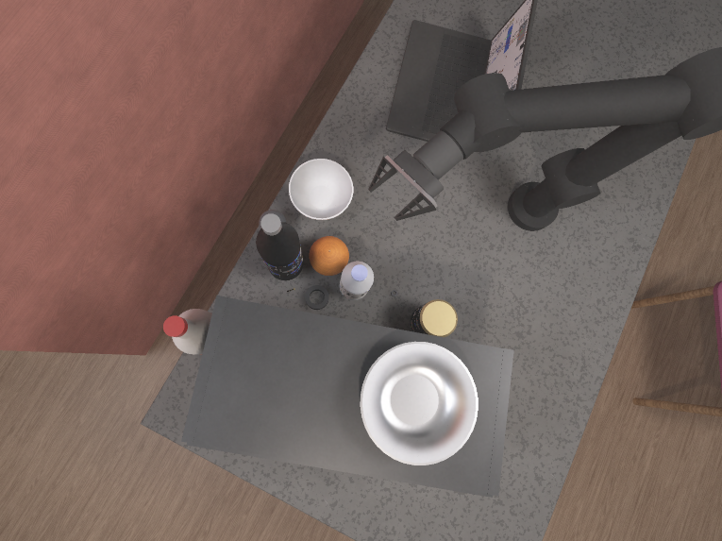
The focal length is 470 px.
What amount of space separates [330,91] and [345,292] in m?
1.344

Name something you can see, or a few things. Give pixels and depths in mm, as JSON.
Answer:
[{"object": "bowl", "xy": [321, 189], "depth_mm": 1045}, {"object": "can", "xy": [434, 318], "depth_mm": 904}, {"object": "bottle", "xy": [356, 280], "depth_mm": 869}]

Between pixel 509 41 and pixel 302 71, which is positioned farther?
pixel 302 71

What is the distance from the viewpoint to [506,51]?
3.378 feet

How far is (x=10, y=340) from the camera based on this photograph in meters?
0.970

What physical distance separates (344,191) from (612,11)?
2.812ft

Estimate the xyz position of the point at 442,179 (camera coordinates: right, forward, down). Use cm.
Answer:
(18.6, 107.8, -20.8)

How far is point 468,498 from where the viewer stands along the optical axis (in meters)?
0.952

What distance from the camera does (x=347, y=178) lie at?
3.320 ft

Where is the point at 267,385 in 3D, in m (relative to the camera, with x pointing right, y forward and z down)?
(-0.130, 0.657, 0.160)

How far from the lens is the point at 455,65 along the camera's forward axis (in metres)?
1.122

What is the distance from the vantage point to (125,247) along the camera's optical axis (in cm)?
121.6

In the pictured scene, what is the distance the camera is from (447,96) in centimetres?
110.5

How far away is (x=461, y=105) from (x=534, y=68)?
1.844 feet

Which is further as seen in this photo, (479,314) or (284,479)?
(479,314)

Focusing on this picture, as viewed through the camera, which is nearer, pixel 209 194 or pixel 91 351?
pixel 91 351

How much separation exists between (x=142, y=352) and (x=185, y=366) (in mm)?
863

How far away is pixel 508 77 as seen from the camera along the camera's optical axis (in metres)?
0.979
